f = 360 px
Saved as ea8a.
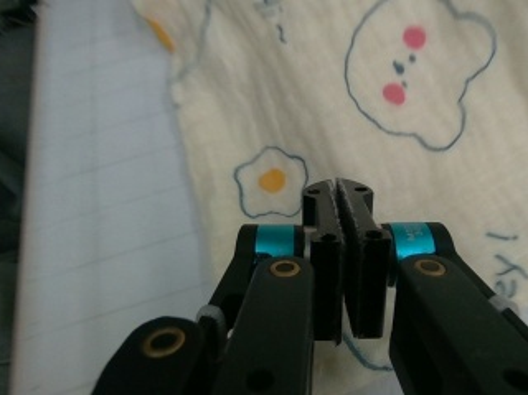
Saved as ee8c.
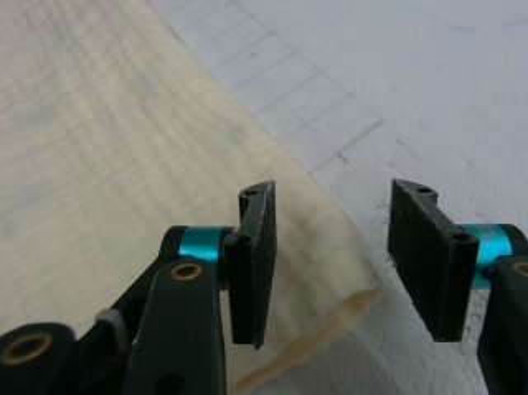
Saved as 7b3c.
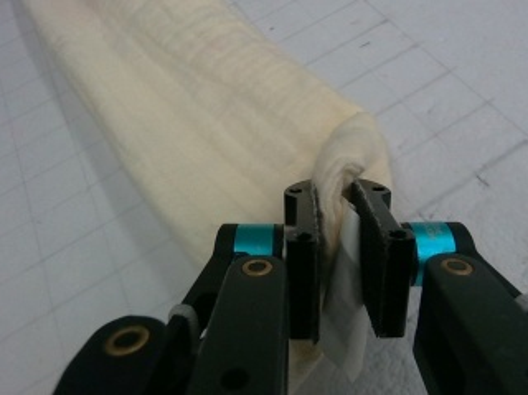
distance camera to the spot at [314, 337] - 7.7 cm
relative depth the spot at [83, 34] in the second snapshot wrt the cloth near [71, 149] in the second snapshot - 4.4 cm
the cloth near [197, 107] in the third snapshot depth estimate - 14.7 cm
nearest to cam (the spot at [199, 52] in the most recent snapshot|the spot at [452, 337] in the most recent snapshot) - the spot at [452, 337] in the most recent snapshot
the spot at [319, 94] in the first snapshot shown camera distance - 12.6 cm
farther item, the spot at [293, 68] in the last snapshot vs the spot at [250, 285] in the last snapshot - the spot at [293, 68] in the last snapshot
